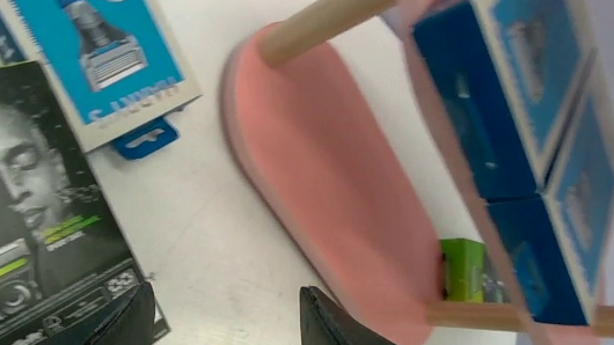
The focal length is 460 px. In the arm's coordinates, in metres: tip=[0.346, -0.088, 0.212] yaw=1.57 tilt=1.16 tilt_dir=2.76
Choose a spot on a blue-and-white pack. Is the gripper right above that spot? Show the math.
Blue-and-white pack: pixel (82, 15)
Going straight down, the gripper lands at: (76, 295)
Offset right in the picture: about -0.002 m
Offset up in the picture: about 0.178 m
Picture right, in the arm's axes = (cos(yaw), sin(yaw)) = (cos(1.57), sin(1.57)) = (0.001, 1.000)
Picture up, in the arm's axes = (-sin(yaw), cos(yaw)) = (-1.000, 0.001)
Move = offset right * picture right + offset up * picture up = -0.002 * (0.001, 1.000) + 0.178 * (-1.000, 0.001) = (-0.178, -0.002) m
Target = tip + move = (0.346, -0.088) + (-0.178, -0.002) = (0.168, -0.090) m
Distance to move = sqrt((-0.178)^2 + (-0.002)^2) = 0.178 m
Lined up (within 0.02 m)? 0.178 >= 0.02, so no
